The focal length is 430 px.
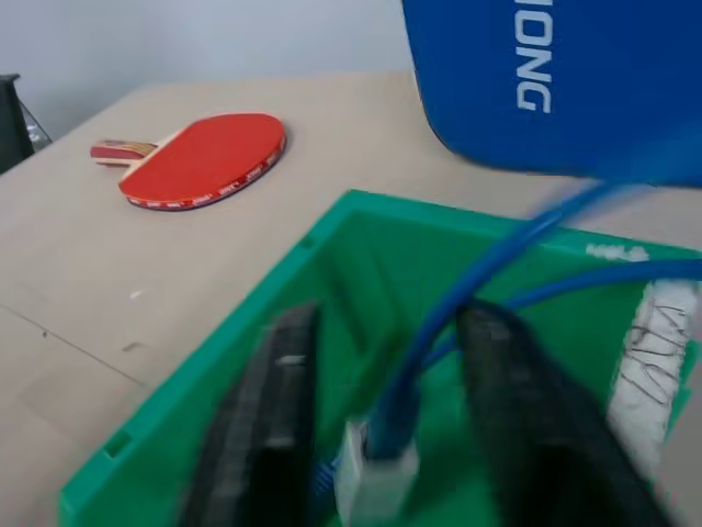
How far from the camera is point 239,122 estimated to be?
0.452 metres

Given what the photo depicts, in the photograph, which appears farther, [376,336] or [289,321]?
[376,336]

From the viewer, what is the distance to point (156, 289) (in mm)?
303

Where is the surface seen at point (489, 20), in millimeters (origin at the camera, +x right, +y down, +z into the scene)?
(73, -122, 216)

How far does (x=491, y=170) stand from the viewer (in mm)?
279

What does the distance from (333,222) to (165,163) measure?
0.330 metres

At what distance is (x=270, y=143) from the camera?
1.297 ft

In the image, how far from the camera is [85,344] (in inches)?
11.03

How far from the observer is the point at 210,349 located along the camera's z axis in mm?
139

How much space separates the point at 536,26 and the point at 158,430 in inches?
9.17

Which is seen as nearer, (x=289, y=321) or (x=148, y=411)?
(x=289, y=321)

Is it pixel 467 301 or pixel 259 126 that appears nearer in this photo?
pixel 467 301

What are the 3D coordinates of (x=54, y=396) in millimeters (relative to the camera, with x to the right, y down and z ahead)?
(-171, 79, 252)

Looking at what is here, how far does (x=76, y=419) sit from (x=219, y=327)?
0.153 m

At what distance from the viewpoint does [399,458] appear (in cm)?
10.5

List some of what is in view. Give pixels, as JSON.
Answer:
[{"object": "thin bright-blue network cable", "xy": [482, 270]}]

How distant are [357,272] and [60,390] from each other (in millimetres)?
207

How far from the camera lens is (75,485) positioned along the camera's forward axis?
0.115m
